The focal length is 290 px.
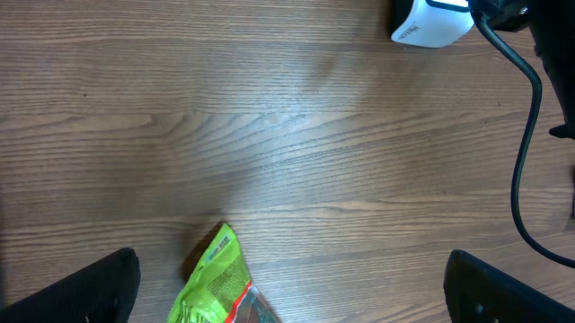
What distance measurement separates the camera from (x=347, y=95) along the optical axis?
0.390m

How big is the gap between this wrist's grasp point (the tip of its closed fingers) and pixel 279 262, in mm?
305

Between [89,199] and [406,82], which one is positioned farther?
[406,82]

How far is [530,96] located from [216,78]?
0.482 meters

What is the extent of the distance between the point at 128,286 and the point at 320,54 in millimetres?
352

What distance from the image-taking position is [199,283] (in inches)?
12.13

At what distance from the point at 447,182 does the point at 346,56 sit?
239mm

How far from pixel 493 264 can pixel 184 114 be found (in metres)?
0.515

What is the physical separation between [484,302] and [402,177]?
36.4 cm

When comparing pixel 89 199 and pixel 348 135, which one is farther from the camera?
pixel 348 135

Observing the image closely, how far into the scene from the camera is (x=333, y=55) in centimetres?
38.3

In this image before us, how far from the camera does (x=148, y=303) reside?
35.0cm

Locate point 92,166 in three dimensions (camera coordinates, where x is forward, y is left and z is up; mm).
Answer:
(329, 224, -5)

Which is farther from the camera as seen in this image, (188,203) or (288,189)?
(288,189)

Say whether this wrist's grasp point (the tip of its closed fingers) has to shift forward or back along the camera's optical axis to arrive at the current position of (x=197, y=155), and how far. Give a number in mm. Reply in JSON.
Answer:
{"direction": "forward", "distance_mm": 257}

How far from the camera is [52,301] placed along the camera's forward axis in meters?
0.065

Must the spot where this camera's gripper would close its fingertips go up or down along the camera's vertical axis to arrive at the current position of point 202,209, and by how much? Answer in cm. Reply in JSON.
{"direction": "down", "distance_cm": 2.4}

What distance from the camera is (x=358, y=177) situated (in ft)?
1.315

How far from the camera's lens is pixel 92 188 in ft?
1.082

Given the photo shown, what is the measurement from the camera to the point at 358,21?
1.275ft

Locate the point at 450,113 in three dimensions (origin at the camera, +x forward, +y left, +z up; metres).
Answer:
(0.427, -0.238, 0.072)

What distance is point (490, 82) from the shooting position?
440 mm

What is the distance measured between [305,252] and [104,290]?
33.0 cm

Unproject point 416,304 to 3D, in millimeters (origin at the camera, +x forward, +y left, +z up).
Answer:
(435, -191, -214)

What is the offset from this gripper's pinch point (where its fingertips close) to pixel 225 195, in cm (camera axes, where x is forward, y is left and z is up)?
(26.8, 7.7, -0.7)
